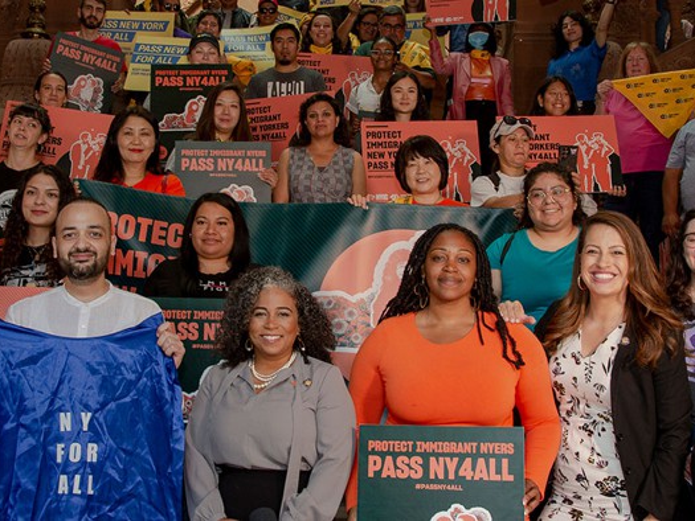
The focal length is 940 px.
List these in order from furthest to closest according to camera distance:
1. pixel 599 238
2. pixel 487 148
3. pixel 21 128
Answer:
1. pixel 487 148
2. pixel 21 128
3. pixel 599 238

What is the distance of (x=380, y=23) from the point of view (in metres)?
11.7

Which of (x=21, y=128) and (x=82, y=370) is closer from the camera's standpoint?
(x=82, y=370)

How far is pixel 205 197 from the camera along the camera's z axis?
5863 mm

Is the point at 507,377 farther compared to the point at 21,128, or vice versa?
the point at 21,128

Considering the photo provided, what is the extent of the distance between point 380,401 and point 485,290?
2.36ft

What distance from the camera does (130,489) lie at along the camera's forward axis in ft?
14.1

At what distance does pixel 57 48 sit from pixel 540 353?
25.9 ft

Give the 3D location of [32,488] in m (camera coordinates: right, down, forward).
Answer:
(-1.41, 1.02, 4.26)

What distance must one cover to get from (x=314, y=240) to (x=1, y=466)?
8.55ft

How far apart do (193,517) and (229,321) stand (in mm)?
983

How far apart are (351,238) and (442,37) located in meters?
9.87

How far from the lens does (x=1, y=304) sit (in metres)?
5.05

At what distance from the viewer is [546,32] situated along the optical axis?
48.8 feet

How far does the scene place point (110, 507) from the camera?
4.28 m

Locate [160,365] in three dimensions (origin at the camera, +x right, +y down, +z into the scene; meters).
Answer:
(-0.88, 0.50, 4.44)

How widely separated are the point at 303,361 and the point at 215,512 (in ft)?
2.61

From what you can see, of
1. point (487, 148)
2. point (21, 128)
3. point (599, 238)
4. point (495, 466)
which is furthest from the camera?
point (487, 148)

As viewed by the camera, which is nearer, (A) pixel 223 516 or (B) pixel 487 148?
(A) pixel 223 516

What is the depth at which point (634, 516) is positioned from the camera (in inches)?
147

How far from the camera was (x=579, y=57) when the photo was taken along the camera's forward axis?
34.3ft

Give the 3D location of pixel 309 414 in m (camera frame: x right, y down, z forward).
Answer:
(-0.17, 0.69, 4.22)

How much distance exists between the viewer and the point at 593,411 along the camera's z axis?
396 cm
